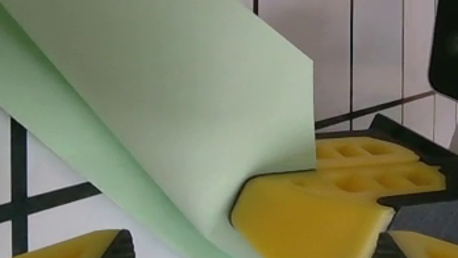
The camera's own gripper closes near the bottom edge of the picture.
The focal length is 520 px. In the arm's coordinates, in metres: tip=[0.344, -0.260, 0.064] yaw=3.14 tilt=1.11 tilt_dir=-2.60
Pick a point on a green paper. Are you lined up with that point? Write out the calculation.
Green paper: pixel (195, 84)
Spot straight below the gripper: (55, 214)
Error right in the image ≈ 0.019 m
Error up in the image ≈ 0.030 m
Image right, in the arm's axes = (cos(yaw), sin(yaw)) = (cos(3.14), sin(3.14)) = (-1.000, 0.002)
Image up, in the arm's axes = (-sin(yaw), cos(yaw)) = (-0.002, -1.000)
Move = error right × image right + error up × image up = 0.019 × (-1.000, 0.002) + 0.030 × (-0.002, -1.000) = (-0.019, -0.030) m
Target = tip + move = (0.344, -0.260) + (-0.019, -0.030) = (0.325, -0.290) m
Length of the move = √((-0.019)² + (-0.030)²) = 0.036 m
Lined up (within 0.02 m)? 0.036 ≥ 0.02, so no
